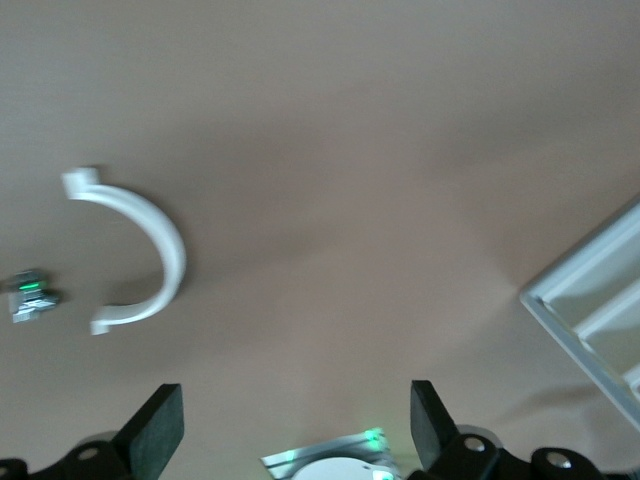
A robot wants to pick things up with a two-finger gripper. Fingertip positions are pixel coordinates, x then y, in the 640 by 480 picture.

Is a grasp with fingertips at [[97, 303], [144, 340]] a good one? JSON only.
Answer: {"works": false, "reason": "off_balance"}

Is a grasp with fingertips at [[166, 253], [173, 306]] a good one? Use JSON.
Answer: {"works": false, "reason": "finger_hits_object"}

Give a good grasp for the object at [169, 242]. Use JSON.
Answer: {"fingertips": [[155, 260], [189, 271]]}

